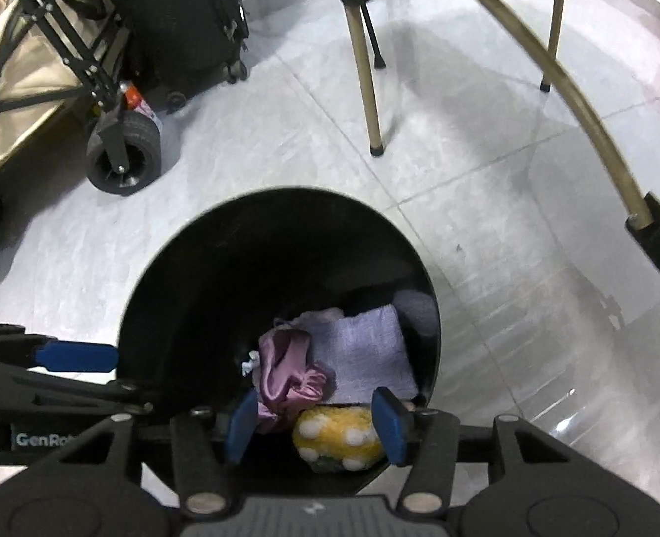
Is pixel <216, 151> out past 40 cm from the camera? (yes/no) Yes.
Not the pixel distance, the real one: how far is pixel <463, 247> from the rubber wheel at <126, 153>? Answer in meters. Just about 0.633 m.
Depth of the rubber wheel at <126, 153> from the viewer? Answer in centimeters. Roughly 62.6 cm.
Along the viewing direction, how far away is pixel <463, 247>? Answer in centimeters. I'd say 50.2 cm.
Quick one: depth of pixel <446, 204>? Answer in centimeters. It's roughly 54.0 cm from the lens.
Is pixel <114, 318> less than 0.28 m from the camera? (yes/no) No.
